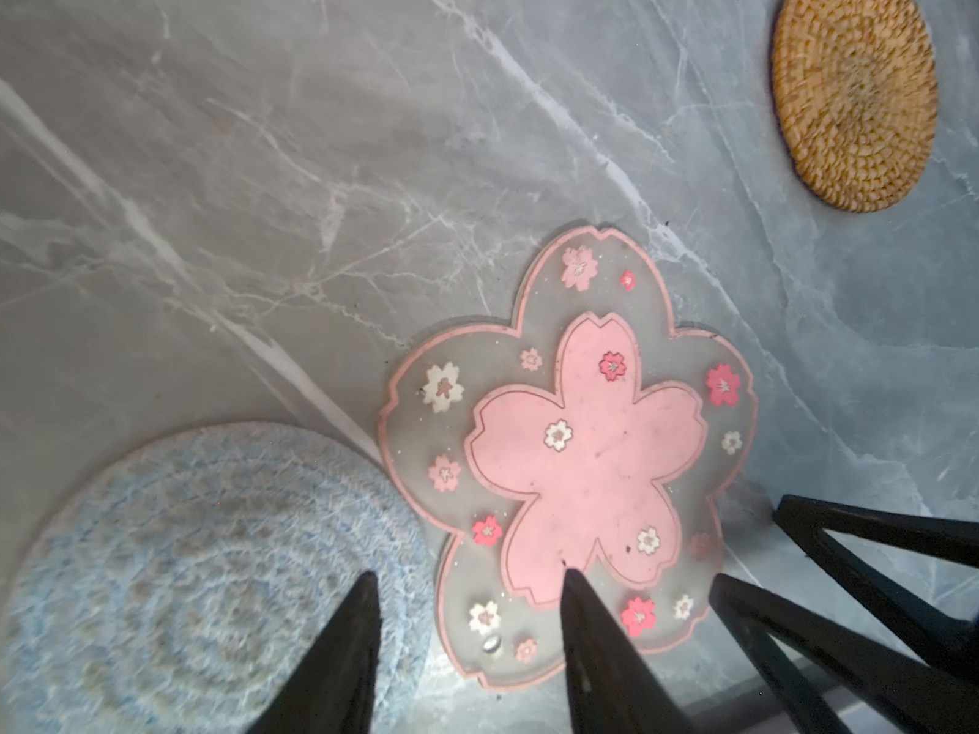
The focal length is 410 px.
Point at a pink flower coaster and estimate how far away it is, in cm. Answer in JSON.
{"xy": [577, 457], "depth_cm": 15.1}
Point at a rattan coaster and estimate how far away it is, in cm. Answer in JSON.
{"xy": [855, 90], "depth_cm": 18.4}
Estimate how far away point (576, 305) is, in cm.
14.9
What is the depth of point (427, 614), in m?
0.134
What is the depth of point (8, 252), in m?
0.101
